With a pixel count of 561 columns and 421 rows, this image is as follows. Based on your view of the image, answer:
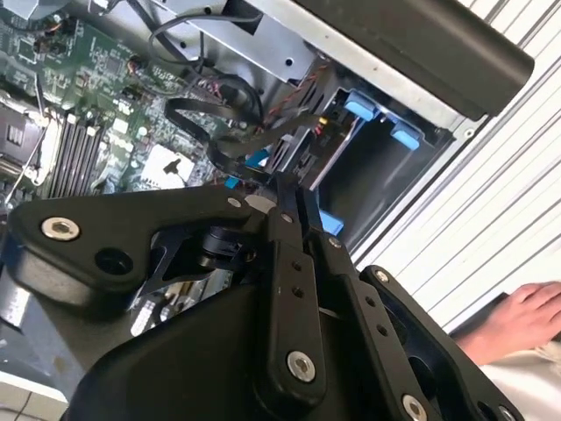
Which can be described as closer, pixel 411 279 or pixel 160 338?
pixel 160 338

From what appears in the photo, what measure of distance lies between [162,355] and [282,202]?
80 millimetres

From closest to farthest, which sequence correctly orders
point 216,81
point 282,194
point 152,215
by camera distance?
point 152,215, point 282,194, point 216,81

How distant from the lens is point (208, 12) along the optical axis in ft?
0.74

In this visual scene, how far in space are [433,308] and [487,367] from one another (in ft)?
1.40

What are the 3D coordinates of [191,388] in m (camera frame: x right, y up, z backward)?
(-0.015, -0.031, -0.060)

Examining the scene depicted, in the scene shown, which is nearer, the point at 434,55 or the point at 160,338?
the point at 160,338

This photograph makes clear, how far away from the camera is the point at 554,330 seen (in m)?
0.57

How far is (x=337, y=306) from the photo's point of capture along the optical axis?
9.7 centimetres

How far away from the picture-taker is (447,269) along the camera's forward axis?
1.423ft

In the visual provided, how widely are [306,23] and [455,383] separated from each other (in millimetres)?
154

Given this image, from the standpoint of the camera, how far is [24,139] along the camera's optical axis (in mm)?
369

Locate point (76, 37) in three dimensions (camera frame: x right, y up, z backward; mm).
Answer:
(-187, 158, -316)

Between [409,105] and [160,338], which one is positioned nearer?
[160,338]

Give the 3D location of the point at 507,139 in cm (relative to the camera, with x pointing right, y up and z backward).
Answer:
(22.7, 6.9, -34.2)

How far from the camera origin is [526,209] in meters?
0.38

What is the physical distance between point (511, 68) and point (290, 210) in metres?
0.13

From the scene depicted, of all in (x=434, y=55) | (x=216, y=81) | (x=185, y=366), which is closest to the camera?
(x=185, y=366)

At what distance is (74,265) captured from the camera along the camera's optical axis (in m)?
0.06

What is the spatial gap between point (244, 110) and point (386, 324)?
0.951 feet

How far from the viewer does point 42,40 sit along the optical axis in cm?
31.6

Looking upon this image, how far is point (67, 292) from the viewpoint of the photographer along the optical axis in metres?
0.06
